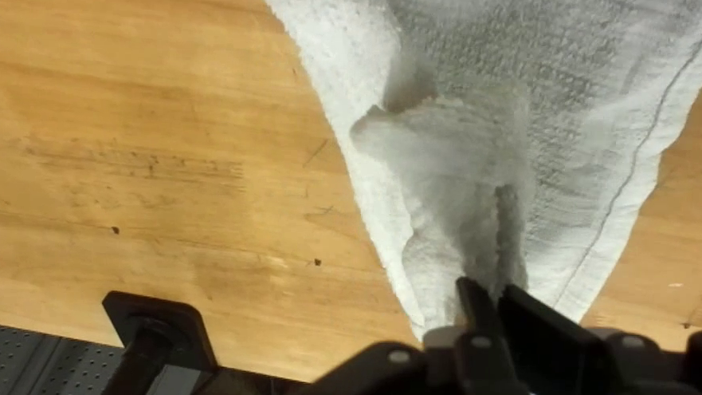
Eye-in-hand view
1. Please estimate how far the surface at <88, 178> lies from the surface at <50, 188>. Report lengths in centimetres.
Roughly 3.7 centimetres
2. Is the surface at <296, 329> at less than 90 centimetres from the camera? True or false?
True
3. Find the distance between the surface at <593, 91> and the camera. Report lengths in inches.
Roughly 9.1 inches
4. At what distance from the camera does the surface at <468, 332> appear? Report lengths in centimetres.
Roughly 12.6 centimetres
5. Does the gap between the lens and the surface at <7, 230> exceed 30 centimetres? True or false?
True
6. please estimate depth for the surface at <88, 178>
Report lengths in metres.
Roughly 0.378 metres
